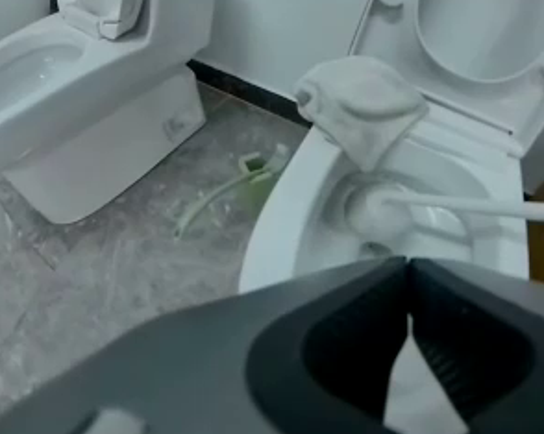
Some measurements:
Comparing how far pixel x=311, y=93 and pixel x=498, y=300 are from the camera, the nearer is pixel x=498, y=300.
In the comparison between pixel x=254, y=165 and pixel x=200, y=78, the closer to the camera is pixel x=254, y=165.
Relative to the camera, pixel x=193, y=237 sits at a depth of 0.792 metres.
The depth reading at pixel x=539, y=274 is 0.599 metres.
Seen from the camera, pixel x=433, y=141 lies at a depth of 0.387 metres.
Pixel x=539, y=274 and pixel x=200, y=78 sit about 1.368 metres from each other.
